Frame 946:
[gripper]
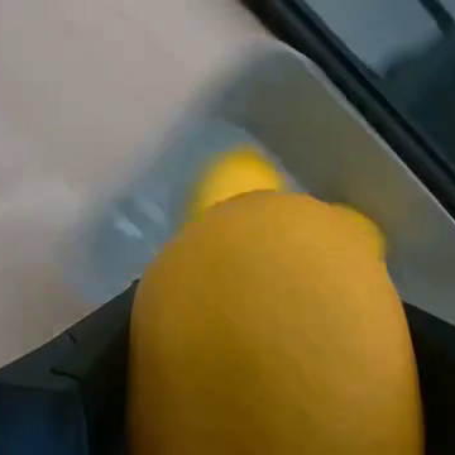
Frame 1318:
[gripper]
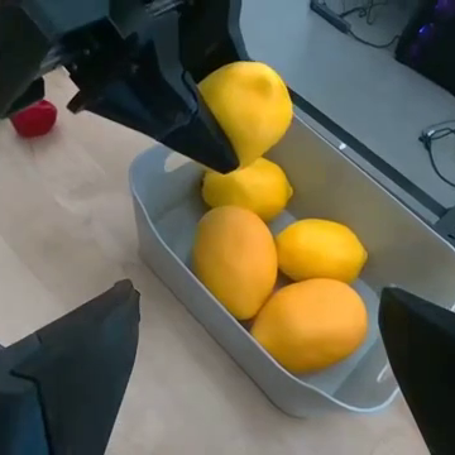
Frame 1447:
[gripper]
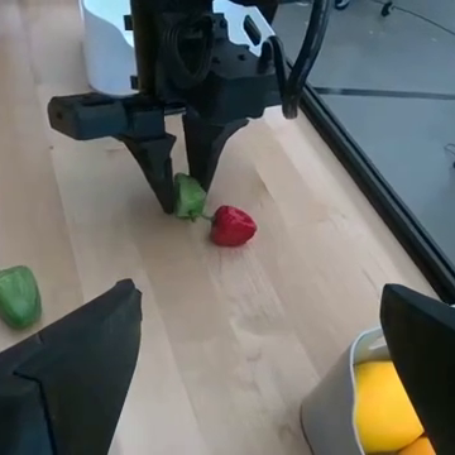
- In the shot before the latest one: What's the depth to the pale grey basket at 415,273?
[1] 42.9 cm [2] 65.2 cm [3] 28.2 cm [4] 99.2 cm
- 3
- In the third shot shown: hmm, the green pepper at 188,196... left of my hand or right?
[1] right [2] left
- 2
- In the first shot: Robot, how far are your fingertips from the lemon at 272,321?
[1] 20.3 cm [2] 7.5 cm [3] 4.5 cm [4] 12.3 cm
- 3
